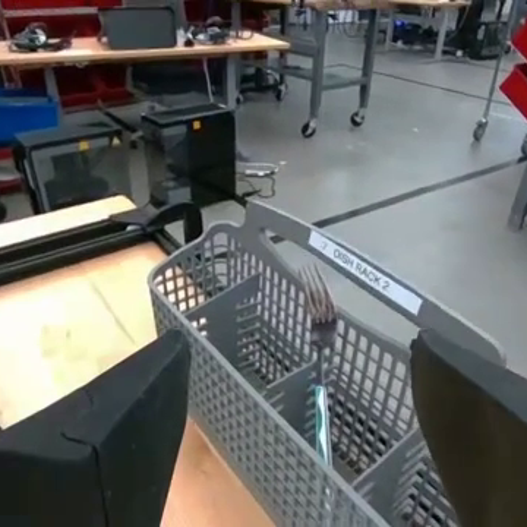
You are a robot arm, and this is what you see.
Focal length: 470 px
The fork at (319, 305) right of the gripper? Reply YES or NO. -> YES.
How far away along the pointing direction is the fork at (319, 305) from the gripper fingertips? -> About 22.7 centimeters.
